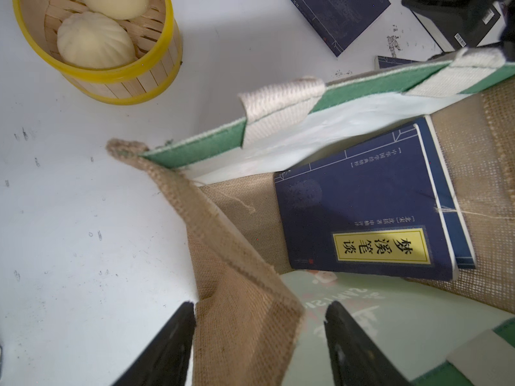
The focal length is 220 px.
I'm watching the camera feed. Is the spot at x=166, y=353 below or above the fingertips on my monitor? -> The spot at x=166, y=353 appears below the fingertips in the image.
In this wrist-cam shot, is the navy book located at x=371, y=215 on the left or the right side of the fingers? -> Right, judging by the image.
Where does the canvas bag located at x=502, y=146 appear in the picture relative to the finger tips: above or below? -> In the picture, the canvas bag located at x=502, y=146 is above the finger tips.
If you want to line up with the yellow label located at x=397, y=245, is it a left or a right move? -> The answer is right.
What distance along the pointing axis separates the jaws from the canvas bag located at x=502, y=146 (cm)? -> About 8.9 centimetres along the axis.
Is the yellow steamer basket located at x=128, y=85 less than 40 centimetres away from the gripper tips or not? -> Yep
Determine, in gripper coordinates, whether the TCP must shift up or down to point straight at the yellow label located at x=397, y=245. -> In the tool frame, the vertical direction toward the yellow label located at x=397, y=245 is down.
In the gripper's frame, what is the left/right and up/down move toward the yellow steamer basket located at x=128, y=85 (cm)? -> You'd move 16.0 centimetres to the left and 7.4 centimetres up.
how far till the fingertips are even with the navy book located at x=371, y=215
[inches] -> About 4.9 inches.
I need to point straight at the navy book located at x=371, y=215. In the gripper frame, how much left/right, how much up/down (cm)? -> The alignment correction needed for the navy book located at x=371, y=215 in the gripper frame is 11.5 centimetres to the right and 3.5 centimetres down.
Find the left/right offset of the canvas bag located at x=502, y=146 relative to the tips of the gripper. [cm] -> Around 17.5 centimetres to the right.
